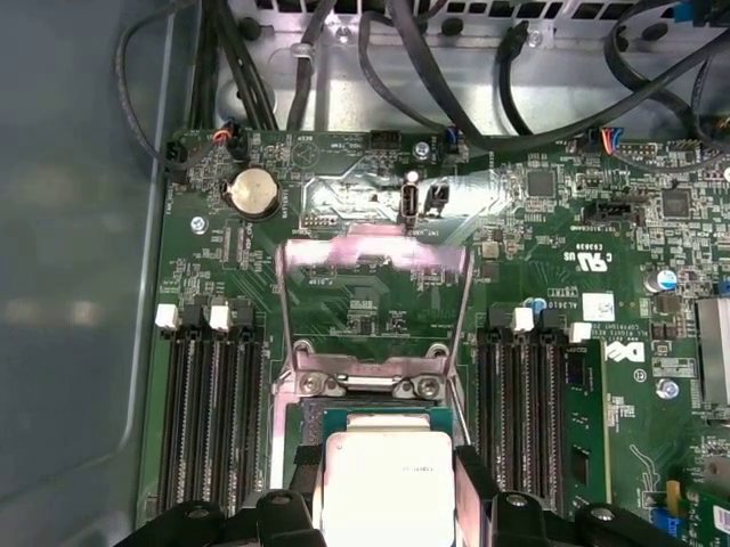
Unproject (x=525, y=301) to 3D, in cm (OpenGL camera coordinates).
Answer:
(6.7, -1.0, -18.7)

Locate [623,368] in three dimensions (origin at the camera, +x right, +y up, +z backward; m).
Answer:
(0.106, -0.037, -0.183)

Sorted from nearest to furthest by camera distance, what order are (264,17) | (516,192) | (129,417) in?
(129,417) → (516,192) → (264,17)

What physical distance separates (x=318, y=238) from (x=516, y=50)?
12.9cm

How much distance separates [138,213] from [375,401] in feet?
0.393

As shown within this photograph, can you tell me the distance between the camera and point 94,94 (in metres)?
0.148

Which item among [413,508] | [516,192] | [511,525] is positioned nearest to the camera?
[511,525]

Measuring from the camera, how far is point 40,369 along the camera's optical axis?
0.127m

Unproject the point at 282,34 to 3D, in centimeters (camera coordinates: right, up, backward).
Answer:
(-4.0, 12.2, -22.5)

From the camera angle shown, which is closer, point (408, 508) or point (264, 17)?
point (408, 508)

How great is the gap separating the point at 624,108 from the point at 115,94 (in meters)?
0.198

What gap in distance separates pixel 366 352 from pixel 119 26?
0.152 metres

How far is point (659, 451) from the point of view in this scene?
17.8 centimetres

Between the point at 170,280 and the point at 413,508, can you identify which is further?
the point at 170,280

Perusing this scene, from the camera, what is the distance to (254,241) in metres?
0.192

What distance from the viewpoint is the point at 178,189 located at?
19.6cm

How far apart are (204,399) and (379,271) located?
87 millimetres

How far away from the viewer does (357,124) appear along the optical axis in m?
0.215

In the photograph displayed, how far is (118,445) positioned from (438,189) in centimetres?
15.8

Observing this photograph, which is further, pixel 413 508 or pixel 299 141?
pixel 299 141

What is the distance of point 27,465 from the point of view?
12.3cm

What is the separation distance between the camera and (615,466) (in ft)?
0.583

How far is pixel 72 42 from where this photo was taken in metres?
0.136
